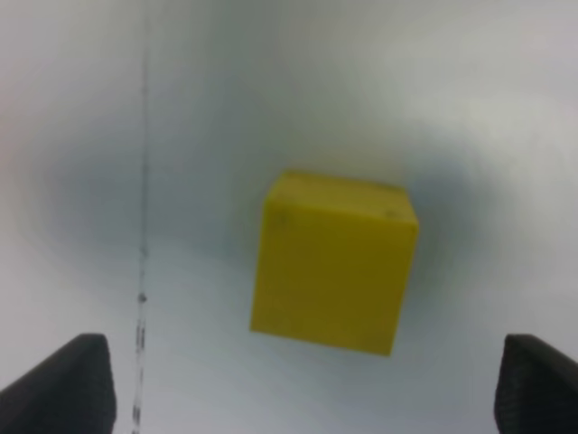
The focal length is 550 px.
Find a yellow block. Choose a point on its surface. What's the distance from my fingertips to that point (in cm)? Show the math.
Where the fingertips would meet: pixel (309, 354), depth ≈ 12.4 cm
Yellow block: pixel (338, 237), depth ≈ 15.2 cm
Ahead = object depth - fingertip depth = 15.2 - 12.4 = 2.8 cm
Right of the fingertips ≈ 0.9 cm
Down from the fingertips ≈ -2.5 cm
Straight-line distance = sqrt(ahead^2 + right^2 + down^2) = sqrt(2.8^2 + 0.9^2 + (-2.5)^2) = 3.9 cm
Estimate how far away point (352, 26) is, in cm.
16.5
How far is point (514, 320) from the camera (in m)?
0.190
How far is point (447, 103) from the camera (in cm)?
16.9
